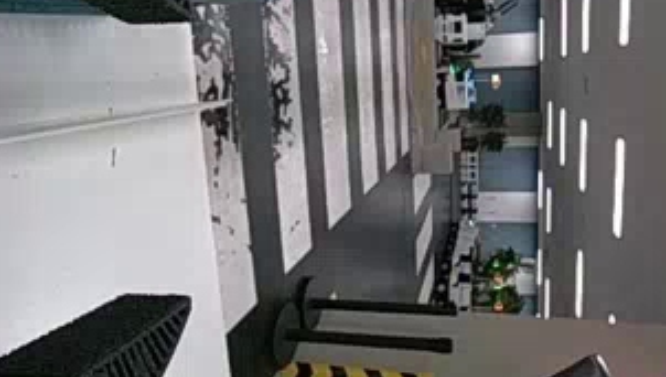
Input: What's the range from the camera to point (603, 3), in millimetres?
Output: 6313 millimetres
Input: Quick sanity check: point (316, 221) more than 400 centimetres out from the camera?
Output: no
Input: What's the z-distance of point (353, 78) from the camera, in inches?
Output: 152.1 inches
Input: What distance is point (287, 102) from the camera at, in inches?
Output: 103.2 inches
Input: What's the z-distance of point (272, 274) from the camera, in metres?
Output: 2.489 metres
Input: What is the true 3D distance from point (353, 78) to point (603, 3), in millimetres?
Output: 4717 millimetres
